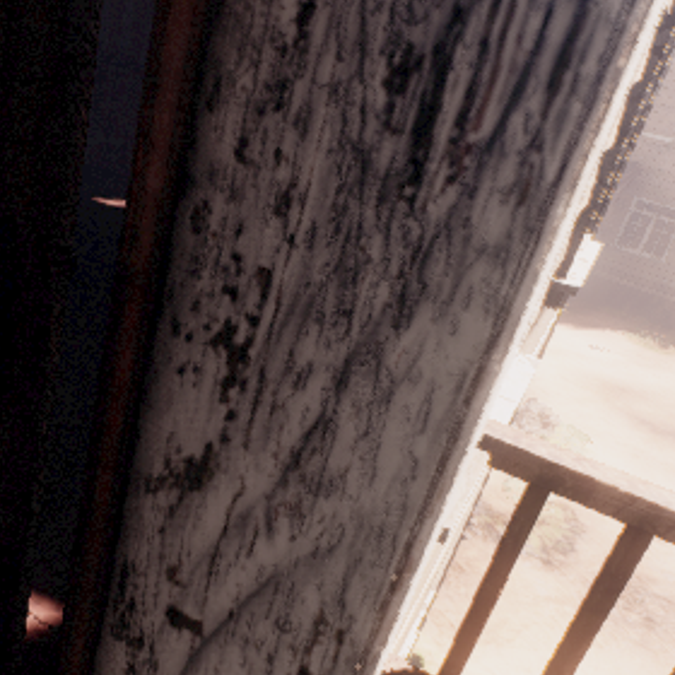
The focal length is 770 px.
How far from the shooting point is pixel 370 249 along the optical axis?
0.56 metres

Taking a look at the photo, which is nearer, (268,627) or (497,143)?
(497,143)

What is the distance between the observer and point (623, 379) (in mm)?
20451

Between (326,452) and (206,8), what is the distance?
1.10ft

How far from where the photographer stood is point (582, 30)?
483 mm

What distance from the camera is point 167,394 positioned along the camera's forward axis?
0.65 metres

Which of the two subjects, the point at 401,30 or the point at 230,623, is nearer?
the point at 401,30

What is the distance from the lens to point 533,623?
10.7 metres

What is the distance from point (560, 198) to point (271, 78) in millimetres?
205

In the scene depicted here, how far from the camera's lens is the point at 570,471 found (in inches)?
65.5

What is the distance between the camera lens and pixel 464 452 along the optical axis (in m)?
0.58

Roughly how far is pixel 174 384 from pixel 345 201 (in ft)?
0.70

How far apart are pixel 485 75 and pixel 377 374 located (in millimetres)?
206

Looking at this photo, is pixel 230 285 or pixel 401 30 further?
pixel 230 285

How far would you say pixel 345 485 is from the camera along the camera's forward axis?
610 mm

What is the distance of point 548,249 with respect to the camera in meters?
0.53

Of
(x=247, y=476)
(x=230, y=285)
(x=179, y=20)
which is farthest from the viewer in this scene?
(x=247, y=476)

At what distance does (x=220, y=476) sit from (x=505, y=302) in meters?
0.27

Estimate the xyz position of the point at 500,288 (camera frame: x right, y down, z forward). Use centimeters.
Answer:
(10, -3, 53)

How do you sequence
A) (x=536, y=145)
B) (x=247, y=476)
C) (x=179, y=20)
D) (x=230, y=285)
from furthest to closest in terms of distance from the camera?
(x=247, y=476) > (x=230, y=285) > (x=179, y=20) > (x=536, y=145)

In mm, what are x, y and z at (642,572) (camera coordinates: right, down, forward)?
(4417, 3591, 12701)

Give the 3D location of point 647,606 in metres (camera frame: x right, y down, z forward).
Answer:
(4.22, 3.85, 11.92)

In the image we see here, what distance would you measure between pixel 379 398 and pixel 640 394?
67.2 feet
